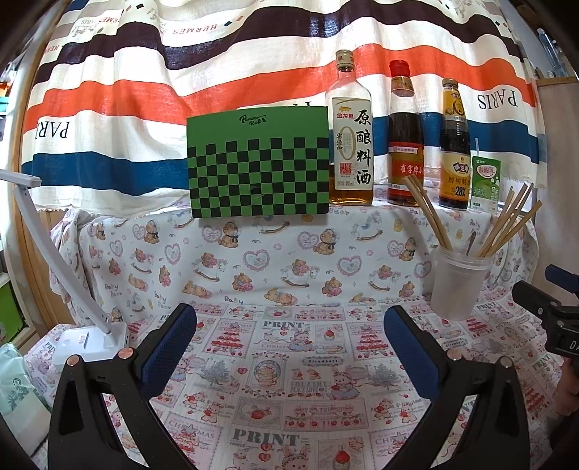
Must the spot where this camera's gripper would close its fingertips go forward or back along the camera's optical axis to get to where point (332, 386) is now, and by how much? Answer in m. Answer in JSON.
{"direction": "forward", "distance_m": 0.050}

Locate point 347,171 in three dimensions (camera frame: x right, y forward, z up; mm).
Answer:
(84, 299, 100)

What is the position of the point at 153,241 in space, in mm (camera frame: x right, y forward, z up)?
(-209, 300, 0)

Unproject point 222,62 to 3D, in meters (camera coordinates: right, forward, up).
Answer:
(-0.101, 0.249, 0.276)

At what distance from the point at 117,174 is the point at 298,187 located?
0.981ft

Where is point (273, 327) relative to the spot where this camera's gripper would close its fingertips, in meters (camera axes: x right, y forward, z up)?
(-0.019, 0.148, -0.079)

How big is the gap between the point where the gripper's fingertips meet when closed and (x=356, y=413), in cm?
13.2

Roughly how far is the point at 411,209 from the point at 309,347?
238 mm

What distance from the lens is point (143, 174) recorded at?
0.293 metres

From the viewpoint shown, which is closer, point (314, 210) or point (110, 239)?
point (314, 210)

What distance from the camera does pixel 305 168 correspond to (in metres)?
0.247

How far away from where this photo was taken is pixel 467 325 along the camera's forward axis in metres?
0.228

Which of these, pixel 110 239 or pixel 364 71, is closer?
pixel 364 71

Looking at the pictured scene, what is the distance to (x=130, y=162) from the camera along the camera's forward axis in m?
0.276

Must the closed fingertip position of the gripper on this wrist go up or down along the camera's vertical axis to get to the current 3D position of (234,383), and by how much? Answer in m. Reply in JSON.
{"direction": "down", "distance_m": 0.108}

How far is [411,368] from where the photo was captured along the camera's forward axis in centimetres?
6.8

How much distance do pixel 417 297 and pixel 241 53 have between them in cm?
48.5

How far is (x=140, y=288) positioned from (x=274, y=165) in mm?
312

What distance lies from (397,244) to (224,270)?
257 millimetres

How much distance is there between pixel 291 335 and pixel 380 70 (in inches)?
16.93

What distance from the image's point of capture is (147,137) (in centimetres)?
26.9

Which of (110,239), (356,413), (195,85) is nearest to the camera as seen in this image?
(356,413)

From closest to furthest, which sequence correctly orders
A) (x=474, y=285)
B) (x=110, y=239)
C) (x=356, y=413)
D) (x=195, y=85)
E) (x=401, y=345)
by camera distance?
1. (x=401, y=345)
2. (x=356, y=413)
3. (x=474, y=285)
4. (x=195, y=85)
5. (x=110, y=239)

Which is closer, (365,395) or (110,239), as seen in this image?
(365,395)

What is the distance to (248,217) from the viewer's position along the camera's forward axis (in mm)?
288

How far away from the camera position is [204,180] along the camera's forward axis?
25.1 centimetres

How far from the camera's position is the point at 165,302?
31.7cm
